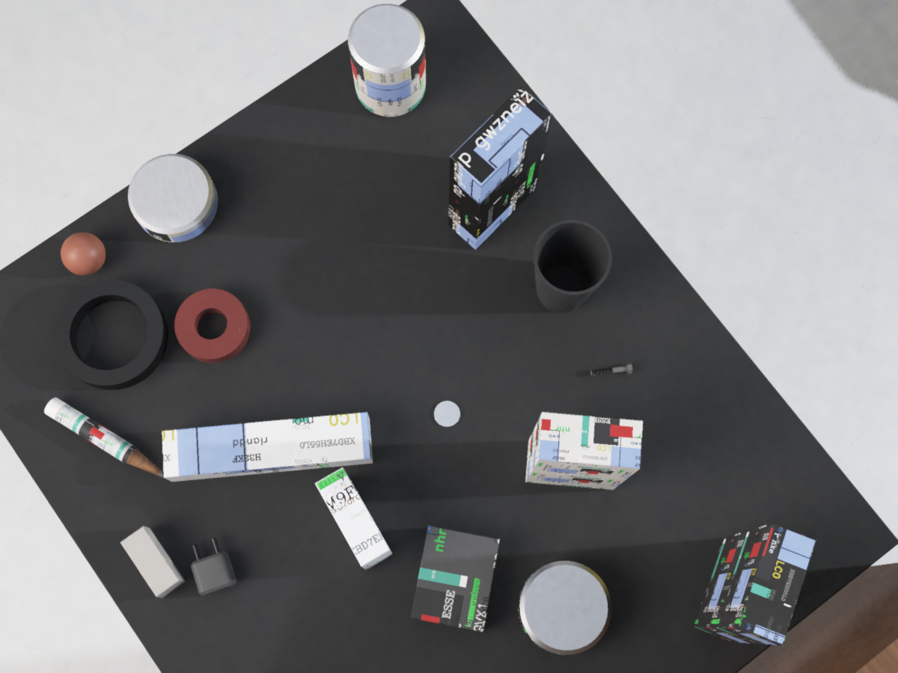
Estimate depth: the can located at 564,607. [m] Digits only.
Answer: 1.13
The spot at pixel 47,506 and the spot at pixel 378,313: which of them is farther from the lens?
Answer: spot at pixel 47,506
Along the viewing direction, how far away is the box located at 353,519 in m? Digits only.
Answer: 1.11
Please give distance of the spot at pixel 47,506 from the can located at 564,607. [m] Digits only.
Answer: 1.23
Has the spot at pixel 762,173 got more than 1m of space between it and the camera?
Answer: Yes
